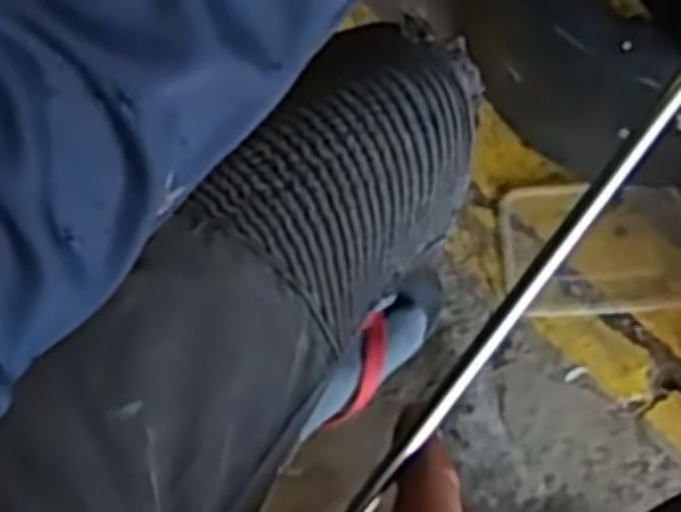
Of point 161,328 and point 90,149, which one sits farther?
point 161,328

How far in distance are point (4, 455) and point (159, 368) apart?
0.072m

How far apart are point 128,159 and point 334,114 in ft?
0.971

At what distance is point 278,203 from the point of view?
52.2 centimetres

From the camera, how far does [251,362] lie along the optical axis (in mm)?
512

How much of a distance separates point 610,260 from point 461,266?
0.136 m

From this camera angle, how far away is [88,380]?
47.9 cm

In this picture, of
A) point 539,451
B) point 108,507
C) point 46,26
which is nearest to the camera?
point 46,26

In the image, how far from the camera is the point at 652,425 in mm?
1031

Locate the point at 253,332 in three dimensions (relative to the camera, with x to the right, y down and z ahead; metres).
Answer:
(-0.039, 0.034, 0.512)

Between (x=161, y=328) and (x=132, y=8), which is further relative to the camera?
(x=161, y=328)

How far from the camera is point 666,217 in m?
1.077

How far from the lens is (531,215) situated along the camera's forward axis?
108.2cm

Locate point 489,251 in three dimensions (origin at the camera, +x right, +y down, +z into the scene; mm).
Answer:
(138, -4, 1077)

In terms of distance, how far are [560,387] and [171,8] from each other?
2.820 ft

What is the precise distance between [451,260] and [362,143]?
0.545 metres

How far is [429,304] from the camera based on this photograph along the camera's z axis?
3.476 feet

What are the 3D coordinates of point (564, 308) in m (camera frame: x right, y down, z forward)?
(0.204, 0.048, 1.057)

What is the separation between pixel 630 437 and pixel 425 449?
767 mm

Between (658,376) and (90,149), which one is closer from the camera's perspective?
(90,149)

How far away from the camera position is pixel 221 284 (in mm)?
504

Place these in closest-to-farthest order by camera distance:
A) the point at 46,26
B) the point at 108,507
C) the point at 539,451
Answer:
the point at 46,26
the point at 108,507
the point at 539,451

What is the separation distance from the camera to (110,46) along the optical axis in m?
0.229
